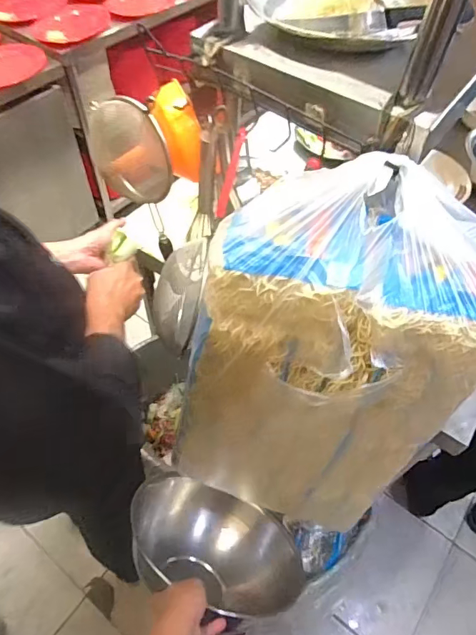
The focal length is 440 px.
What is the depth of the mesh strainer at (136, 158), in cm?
69.1
